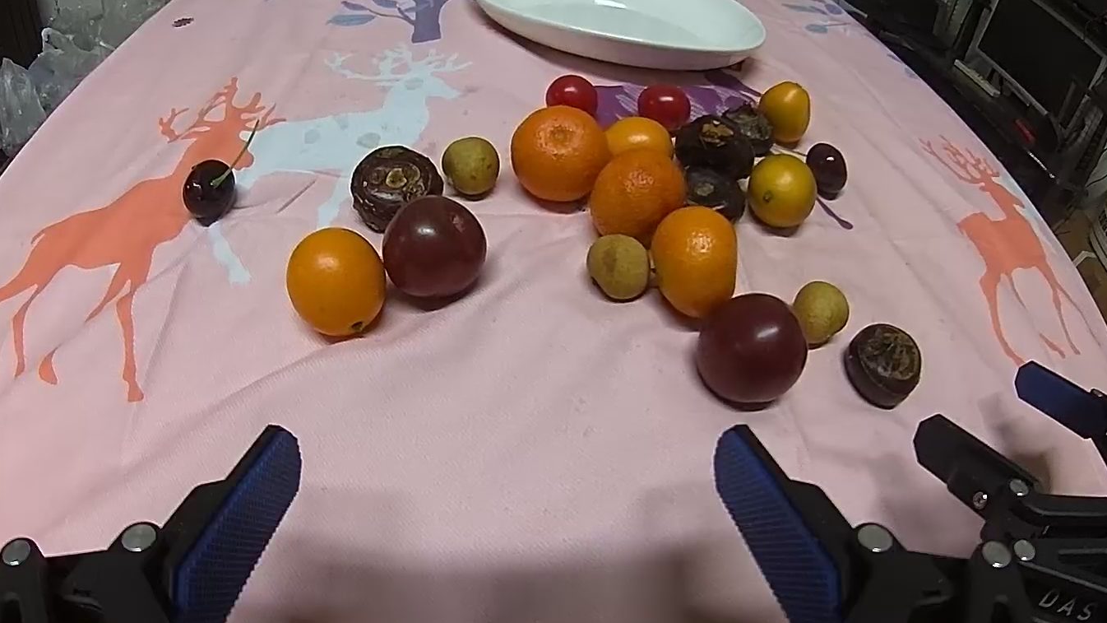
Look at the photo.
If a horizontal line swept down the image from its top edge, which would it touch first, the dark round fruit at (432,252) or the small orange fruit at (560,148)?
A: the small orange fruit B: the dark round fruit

A

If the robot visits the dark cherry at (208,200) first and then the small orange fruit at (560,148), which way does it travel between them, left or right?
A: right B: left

A

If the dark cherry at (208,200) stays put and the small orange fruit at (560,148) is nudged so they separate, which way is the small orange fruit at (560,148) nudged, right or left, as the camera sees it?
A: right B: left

A

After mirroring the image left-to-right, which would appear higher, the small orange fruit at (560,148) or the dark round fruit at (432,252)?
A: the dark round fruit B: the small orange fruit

B

